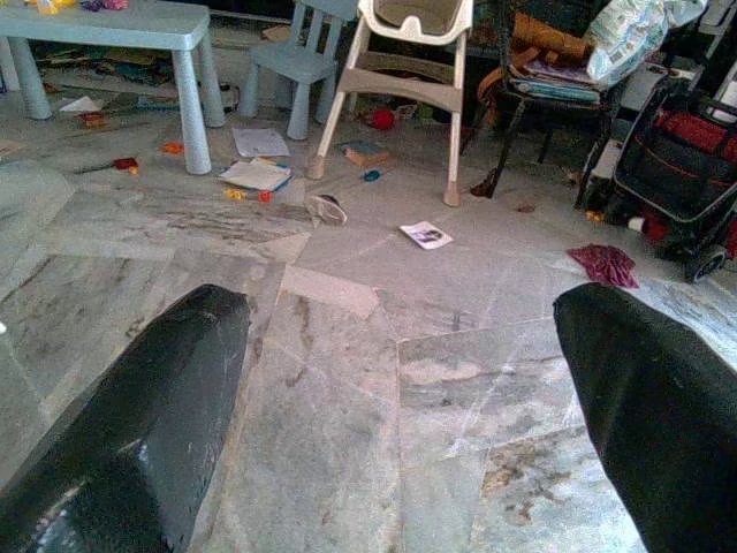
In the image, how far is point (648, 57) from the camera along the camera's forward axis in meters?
1.635

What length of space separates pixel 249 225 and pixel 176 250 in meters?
0.227

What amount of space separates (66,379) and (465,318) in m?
0.910

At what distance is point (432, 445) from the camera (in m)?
0.933

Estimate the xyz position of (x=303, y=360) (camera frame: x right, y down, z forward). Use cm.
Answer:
(-14.9, 19.7, 105.1)

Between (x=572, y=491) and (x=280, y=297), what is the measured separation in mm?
769

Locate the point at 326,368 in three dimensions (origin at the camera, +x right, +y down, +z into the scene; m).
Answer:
(-0.097, 0.213, 1.043)

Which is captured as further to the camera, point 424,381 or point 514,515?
point 424,381

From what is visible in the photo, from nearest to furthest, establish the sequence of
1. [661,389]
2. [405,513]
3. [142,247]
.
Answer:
[661,389] < [405,513] < [142,247]

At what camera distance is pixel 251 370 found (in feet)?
3.319

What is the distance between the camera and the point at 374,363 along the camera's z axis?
1072 millimetres

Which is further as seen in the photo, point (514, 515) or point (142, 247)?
point (142, 247)

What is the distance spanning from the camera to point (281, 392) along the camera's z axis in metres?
0.980

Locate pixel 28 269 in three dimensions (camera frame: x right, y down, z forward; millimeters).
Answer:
(-844, -7, 1157)

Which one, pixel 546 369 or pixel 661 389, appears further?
pixel 546 369

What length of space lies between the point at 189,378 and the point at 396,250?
4.449ft

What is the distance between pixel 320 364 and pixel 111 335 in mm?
466

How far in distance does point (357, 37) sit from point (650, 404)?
1.782 meters

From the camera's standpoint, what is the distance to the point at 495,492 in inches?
34.51

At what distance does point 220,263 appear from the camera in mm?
1268

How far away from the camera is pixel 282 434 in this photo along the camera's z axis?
908mm

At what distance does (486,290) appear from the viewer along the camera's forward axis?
4.368 feet

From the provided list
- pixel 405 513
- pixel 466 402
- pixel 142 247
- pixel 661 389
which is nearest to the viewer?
pixel 661 389
